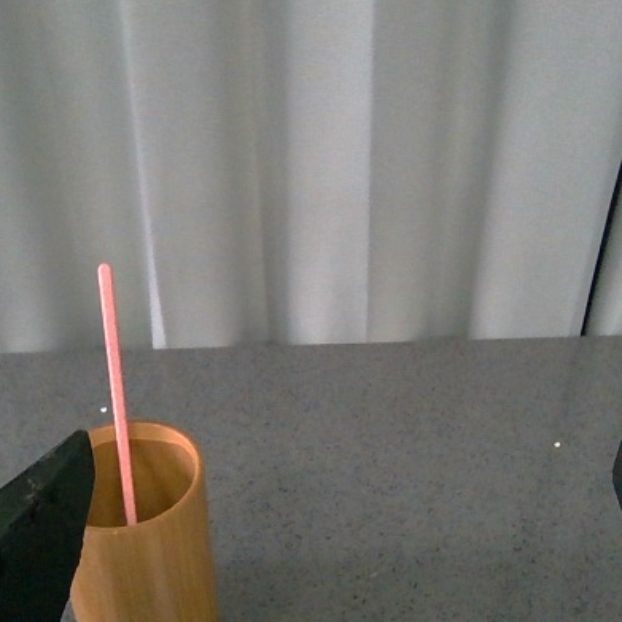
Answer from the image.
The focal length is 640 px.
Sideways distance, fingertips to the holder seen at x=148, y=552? My estimate is 7.5 cm to the left.
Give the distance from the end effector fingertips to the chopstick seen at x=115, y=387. Roughly 26.9 cm.
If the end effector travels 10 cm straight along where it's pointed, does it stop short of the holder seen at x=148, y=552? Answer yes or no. yes
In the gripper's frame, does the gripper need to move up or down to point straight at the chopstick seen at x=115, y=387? Shift down.
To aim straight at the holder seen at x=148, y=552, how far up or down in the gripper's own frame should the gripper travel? Approximately 18.3 cm down.
